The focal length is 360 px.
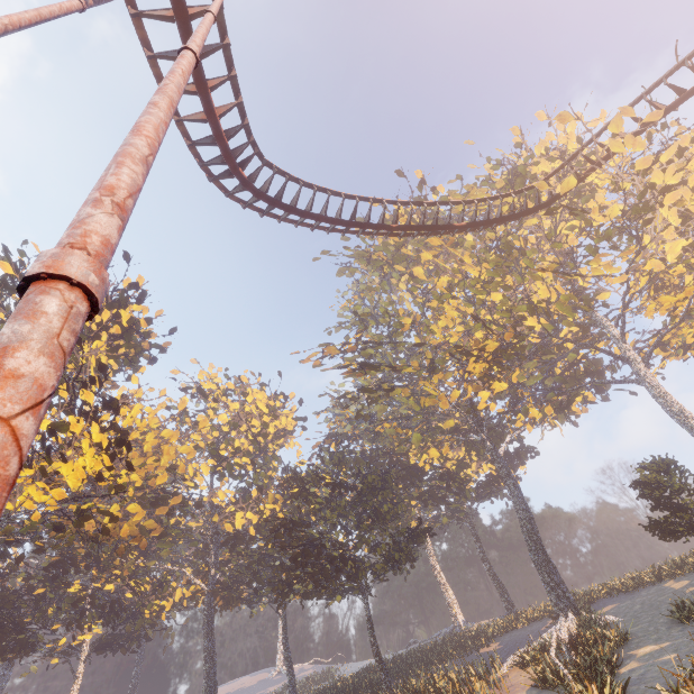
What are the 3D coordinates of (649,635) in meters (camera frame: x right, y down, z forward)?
(14.91, 14.15, 17.60)

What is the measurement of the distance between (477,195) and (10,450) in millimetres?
30353

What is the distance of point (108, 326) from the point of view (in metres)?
27.7

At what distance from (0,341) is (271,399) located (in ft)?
169

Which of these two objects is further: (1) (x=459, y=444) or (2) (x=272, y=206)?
(1) (x=459, y=444)

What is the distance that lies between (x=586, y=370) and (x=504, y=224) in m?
17.5

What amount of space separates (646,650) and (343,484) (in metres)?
19.7

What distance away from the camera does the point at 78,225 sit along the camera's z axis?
1.27 meters

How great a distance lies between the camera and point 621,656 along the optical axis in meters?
16.7

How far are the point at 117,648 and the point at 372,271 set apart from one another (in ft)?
170

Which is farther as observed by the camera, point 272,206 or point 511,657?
point 511,657

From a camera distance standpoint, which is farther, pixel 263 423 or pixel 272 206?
pixel 263 423

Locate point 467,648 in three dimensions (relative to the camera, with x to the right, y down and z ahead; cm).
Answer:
(1027, 2549, 3052)

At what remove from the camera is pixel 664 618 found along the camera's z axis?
18.9 m

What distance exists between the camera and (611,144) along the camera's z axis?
61.9 feet

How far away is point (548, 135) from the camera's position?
93.8 feet

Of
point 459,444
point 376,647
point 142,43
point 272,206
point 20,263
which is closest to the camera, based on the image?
point 142,43

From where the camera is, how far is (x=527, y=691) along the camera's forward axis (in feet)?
56.3

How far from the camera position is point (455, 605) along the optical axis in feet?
140

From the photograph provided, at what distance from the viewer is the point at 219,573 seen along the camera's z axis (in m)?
39.2

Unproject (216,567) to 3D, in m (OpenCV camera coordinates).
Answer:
(-13.87, 23.48, 38.72)

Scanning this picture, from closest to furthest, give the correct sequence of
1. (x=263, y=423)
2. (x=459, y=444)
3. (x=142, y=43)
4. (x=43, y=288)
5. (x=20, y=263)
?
(x=43, y=288)
(x=142, y=43)
(x=20, y=263)
(x=459, y=444)
(x=263, y=423)

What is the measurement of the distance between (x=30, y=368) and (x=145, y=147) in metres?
1.52
